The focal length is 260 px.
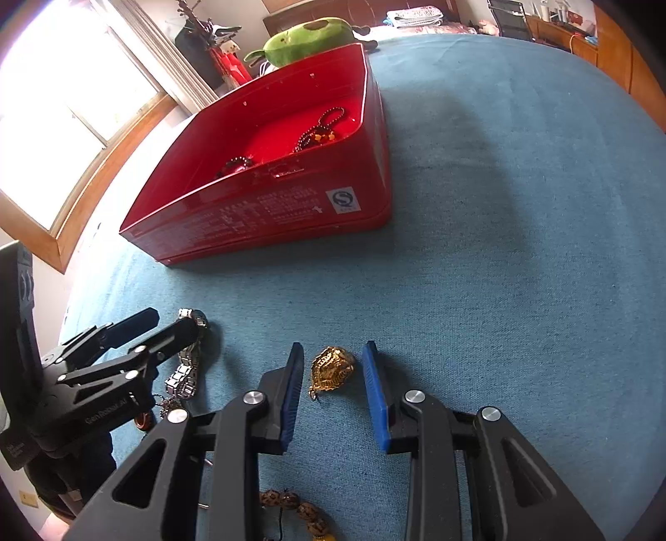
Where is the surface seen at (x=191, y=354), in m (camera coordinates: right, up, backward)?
(-0.102, -0.051, -0.160)

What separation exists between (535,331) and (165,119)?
7.133 feet

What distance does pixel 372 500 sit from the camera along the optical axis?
94 millimetres

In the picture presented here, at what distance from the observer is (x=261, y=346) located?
15.2cm

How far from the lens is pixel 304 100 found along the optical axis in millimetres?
265

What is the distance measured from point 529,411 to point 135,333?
0.27 m

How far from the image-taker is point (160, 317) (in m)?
0.20

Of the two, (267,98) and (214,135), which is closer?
(267,98)

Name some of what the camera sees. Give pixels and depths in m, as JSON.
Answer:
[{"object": "small filigree pendant", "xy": [332, 368], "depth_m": 0.120}, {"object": "worktop", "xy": [520, 270], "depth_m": 0.113}]

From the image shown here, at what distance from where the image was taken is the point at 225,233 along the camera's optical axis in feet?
0.56

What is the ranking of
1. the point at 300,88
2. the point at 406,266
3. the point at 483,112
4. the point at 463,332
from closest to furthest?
the point at 463,332, the point at 406,266, the point at 483,112, the point at 300,88

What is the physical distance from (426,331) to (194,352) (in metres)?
0.16

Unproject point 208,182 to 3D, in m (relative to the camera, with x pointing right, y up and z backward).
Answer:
(-0.157, 0.129, -0.277)

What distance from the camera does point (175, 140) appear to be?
9.64 inches

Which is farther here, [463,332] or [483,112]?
[483,112]

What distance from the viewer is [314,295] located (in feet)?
0.50

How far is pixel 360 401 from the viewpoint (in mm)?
119

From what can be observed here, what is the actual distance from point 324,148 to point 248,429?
113 millimetres
